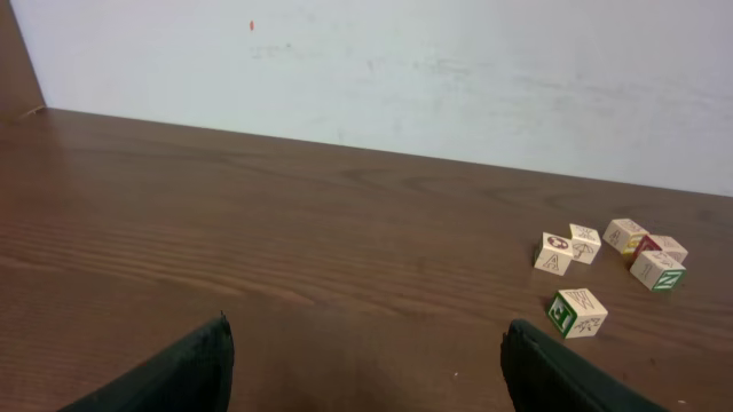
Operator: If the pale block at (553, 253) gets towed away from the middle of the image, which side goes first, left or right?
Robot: right
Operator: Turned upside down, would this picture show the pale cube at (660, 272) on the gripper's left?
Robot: yes
